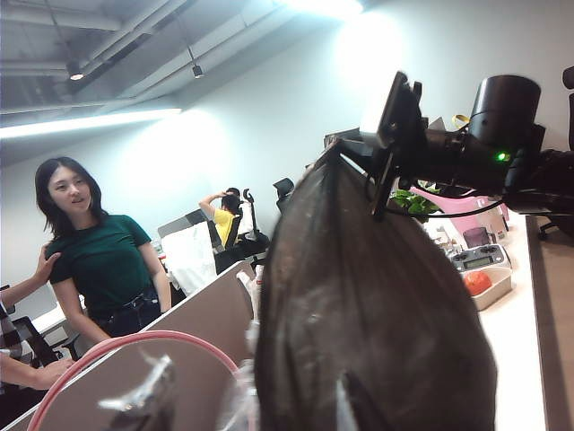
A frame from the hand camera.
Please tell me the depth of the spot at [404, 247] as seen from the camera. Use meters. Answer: 0.43 m
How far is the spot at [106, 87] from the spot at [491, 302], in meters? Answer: 5.43 m
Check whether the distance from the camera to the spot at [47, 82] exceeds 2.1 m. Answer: Yes
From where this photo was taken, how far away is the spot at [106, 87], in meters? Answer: 5.25 m
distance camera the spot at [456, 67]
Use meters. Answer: 4.03 m
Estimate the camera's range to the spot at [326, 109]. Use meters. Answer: 4.75 m
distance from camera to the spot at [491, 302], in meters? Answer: 1.09 m
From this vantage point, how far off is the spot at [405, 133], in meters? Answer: 0.42 m
